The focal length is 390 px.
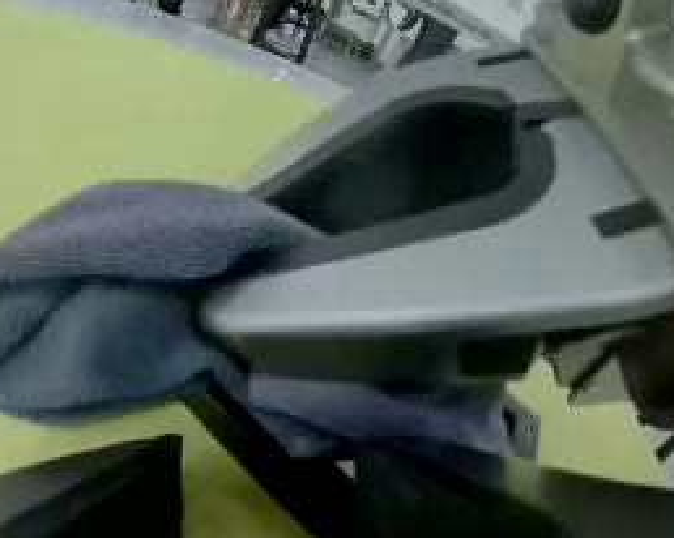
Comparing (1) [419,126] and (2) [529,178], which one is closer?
(2) [529,178]

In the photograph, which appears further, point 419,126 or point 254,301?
point 419,126

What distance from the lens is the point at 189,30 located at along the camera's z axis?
1034mm

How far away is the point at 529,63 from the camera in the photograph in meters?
0.117

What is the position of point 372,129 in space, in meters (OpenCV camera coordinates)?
(0.012, -0.043, 0.118)

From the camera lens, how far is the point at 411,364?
0.097m

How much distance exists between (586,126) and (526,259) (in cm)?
4.7

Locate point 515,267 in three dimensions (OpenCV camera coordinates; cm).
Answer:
(3.9, 0.0, 8.5)

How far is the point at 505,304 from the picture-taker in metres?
0.082

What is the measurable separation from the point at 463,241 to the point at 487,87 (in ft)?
0.190

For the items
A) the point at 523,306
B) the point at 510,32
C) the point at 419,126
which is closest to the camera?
the point at 523,306

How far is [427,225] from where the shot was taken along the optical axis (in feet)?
0.313

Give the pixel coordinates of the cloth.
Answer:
(105, 314)

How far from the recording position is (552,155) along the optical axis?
9.6 centimetres

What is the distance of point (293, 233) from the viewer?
0.336 ft

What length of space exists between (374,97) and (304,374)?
0.288 feet

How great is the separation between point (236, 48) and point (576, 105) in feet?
4.079

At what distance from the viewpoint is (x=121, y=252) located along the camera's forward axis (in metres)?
0.086
